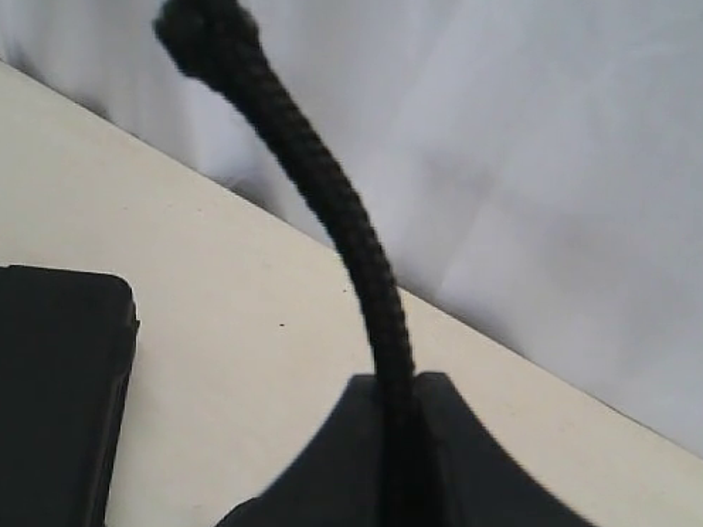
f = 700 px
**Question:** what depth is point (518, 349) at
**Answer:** 0.501 metres

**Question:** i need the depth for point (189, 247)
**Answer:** 0.488 metres

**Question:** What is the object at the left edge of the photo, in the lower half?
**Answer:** It is a flat-looking black object with a rounded corner, though exactly what it is isn't clear.

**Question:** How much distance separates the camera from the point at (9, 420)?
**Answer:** 0.314 metres

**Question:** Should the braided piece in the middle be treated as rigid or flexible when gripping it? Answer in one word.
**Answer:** Flexible

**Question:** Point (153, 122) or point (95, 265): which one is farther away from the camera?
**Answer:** Point (153, 122)

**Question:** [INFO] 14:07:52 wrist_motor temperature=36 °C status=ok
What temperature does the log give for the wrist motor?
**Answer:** The log gives the wrist motor temperature as 36 °C.

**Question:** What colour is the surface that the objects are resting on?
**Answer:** The surface is a pale beige or cream colour.

